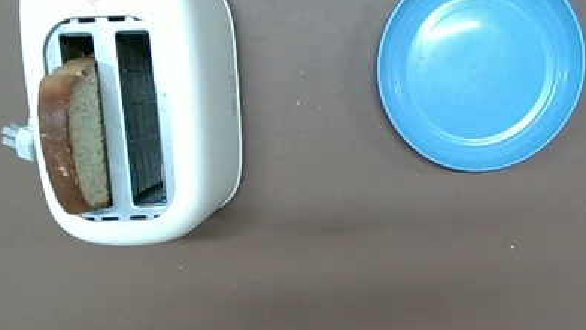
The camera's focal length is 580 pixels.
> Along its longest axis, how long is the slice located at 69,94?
4.0 inches
